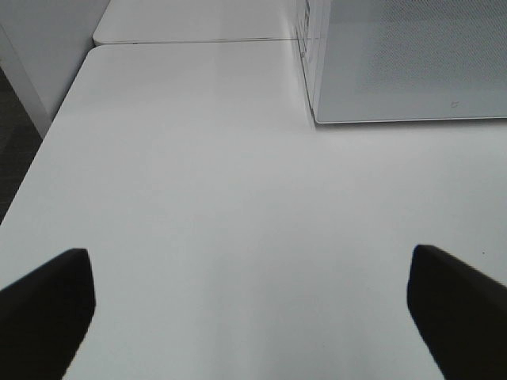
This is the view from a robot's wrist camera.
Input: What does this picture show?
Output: Two black gripper fingertips are over a mostly empty white surface, with a grey panel at the upper right.
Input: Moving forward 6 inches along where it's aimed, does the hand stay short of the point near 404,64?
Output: yes
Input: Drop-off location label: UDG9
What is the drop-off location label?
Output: UDG9
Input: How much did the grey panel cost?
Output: Can't tell from the photo.
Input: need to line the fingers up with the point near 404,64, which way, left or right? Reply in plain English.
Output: With respect to the fingers, the point near 404,64 is located on the right.
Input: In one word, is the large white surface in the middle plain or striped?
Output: Plain
